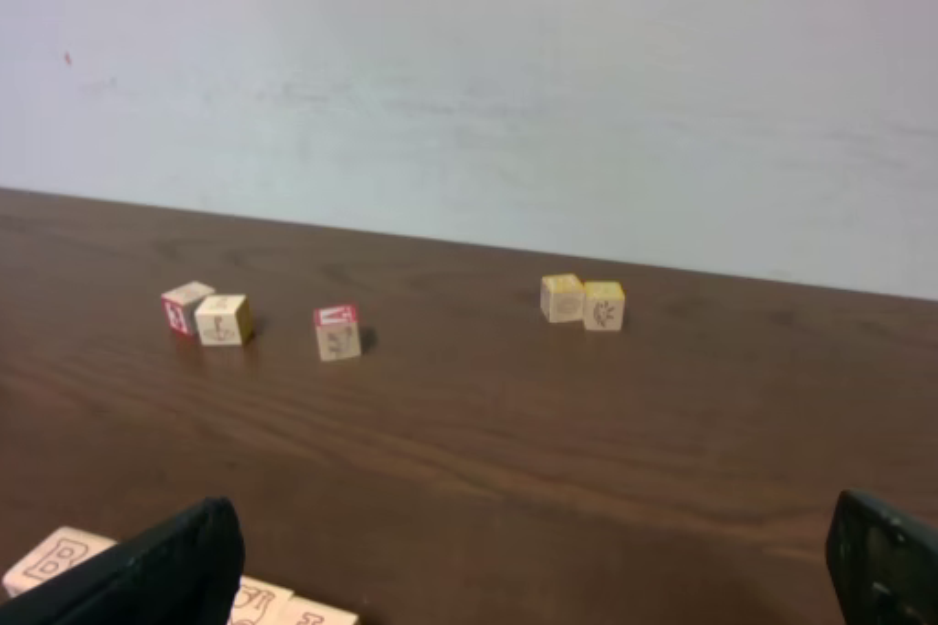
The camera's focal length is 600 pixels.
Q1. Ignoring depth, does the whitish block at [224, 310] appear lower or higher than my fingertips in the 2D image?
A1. Higher.

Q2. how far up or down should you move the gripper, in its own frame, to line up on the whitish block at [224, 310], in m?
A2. 0.098m down.

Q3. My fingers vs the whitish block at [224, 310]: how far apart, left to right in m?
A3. 0.220m left.

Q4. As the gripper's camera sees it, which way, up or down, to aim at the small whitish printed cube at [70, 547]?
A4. Down.

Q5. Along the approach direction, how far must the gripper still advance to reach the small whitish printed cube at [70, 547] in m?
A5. Approx. 0.119m.

